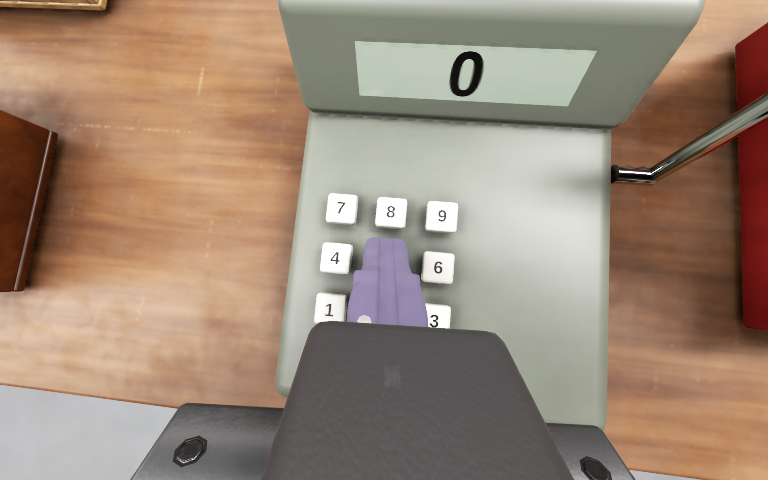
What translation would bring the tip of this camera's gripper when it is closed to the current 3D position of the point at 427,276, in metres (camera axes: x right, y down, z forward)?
(0.024, 0.014, 0.009)

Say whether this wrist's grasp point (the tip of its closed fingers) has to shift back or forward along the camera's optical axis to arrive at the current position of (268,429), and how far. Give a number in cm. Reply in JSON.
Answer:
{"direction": "back", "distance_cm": 11.4}

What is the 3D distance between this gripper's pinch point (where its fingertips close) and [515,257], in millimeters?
80

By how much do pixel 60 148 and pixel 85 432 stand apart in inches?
53.95

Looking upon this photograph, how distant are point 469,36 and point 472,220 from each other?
0.316ft

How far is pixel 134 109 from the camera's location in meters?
0.28

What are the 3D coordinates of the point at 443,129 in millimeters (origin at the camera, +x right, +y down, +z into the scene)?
(38, -70, 197)

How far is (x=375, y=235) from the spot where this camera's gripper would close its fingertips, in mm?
26

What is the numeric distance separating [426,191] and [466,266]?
0.05 m

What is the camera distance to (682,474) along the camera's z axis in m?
0.22

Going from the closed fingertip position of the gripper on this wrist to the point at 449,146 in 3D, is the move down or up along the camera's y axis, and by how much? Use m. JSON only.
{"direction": "up", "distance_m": 0.065}

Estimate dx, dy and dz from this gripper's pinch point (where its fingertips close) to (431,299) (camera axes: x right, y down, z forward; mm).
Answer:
(28, 29, 17)

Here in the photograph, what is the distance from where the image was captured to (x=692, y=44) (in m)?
0.25

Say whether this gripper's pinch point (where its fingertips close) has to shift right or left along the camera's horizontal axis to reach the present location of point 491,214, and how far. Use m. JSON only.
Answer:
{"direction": "right", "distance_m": 0.065}

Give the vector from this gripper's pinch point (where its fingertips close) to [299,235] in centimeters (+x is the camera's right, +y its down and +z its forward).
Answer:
(-5.4, -0.9, 2.9)

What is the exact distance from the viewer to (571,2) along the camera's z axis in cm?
14.0

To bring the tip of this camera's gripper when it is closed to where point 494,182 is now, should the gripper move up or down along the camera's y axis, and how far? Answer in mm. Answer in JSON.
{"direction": "up", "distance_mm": 42}

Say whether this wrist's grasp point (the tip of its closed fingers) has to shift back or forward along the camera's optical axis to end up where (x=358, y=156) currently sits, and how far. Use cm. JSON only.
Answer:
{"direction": "forward", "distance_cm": 3.0}

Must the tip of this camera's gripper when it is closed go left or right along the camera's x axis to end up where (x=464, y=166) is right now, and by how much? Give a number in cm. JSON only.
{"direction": "right", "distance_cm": 5.0}

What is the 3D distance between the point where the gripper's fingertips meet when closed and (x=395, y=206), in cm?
3.1
